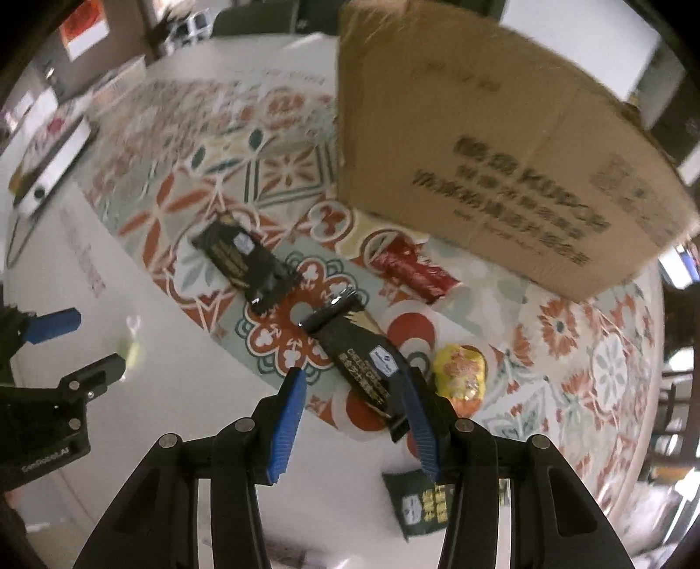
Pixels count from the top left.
Find which of the cardboard box located at (495, 145) and the red wrapped snack located at (414, 267) lies farther from the camera. Answer in a sentence. Answer: The farther one is the red wrapped snack.
What depth would a depth sensor at the camera report for the yellow wrapped snack located at (462, 374)? Answer in a sentence. Answer: The camera is 5.8 inches from the yellow wrapped snack located at (462, 374).
Let me know the depth of pixel (340, 71). Answer in a sentence. Answer: It's roughly 3.7 inches from the lens.
Estimate, in the real 3D scene, the distance from the yellow wrapped snack located at (462, 374) to pixel (516, 131). Answer in a sentence. Answer: It comes to 5.3 inches.
Could you estimate how far the dark green packet located at (416, 504) is from the camera? Answer in a sentence. Answer: The depth is 4.9 inches.
What is the direct line distance between the dark green packet located at (416, 504) and the cardboard box located at (495, 145)? Tell me briefly. Answer: Straight line: 7.9 inches.
What's the distance from my viewpoint to pixel (516, 131)? Answer in a sentence. Answer: Its depth is about 3.5 inches.
Which object, pixel (566, 237) or pixel (139, 311), has more distance to the camera? Tell me briefly. Answer: Pixel (139, 311), by depth.
